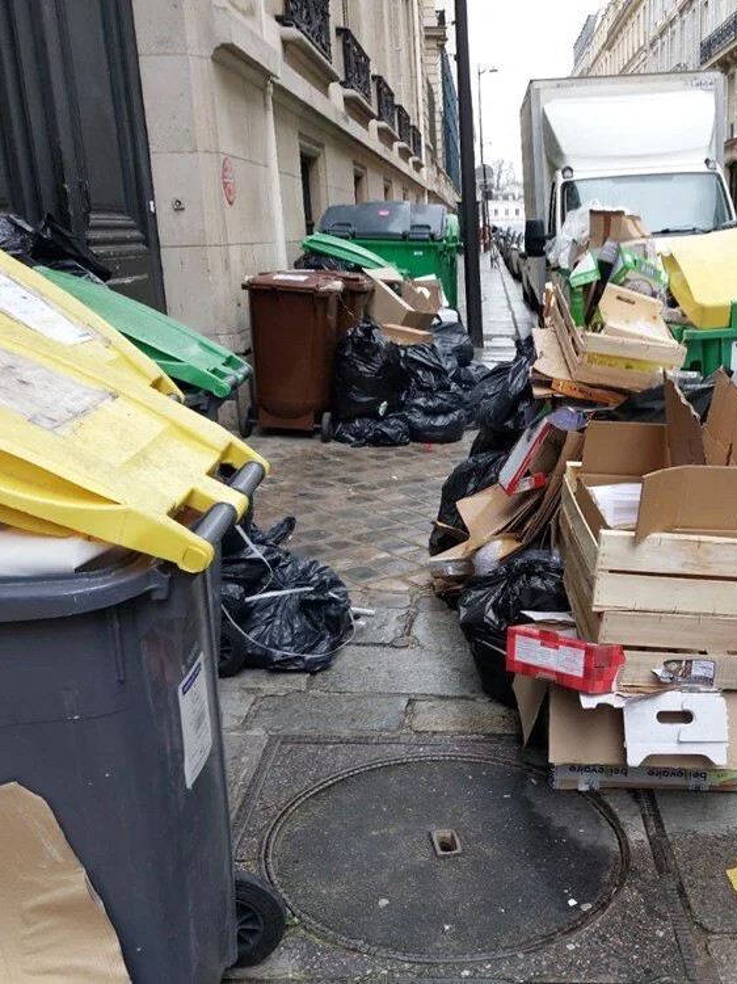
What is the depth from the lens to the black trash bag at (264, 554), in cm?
385.9
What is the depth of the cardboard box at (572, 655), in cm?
276.2
